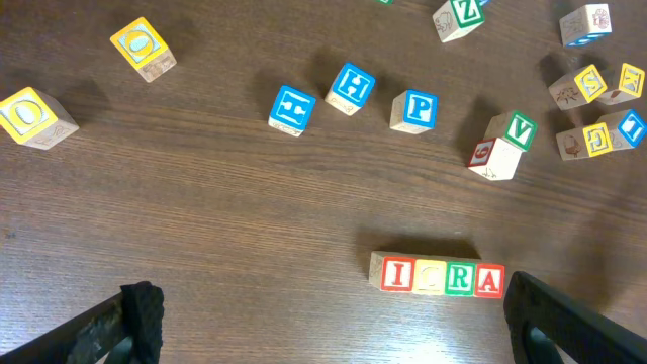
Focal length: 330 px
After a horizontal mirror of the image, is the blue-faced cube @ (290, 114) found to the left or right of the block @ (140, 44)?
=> left
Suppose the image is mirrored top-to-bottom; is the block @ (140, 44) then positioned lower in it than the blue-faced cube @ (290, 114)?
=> yes
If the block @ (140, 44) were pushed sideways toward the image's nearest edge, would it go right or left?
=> left
